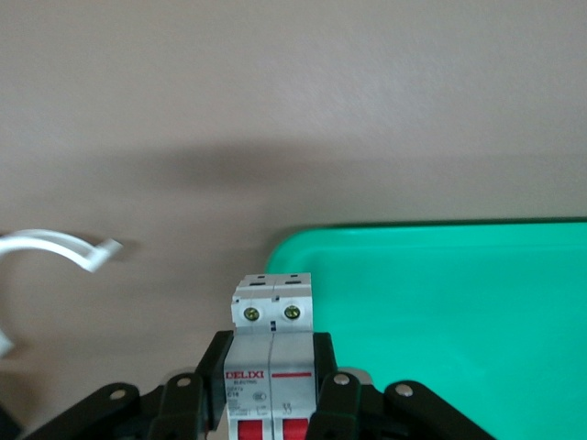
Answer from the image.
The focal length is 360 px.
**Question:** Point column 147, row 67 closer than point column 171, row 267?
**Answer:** yes

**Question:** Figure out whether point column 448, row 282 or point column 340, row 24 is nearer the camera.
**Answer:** point column 340, row 24

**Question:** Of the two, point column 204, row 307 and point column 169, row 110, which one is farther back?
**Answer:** point column 204, row 307

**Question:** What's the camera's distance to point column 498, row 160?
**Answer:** ~245 millimetres

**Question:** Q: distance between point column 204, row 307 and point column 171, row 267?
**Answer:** ~41 millimetres

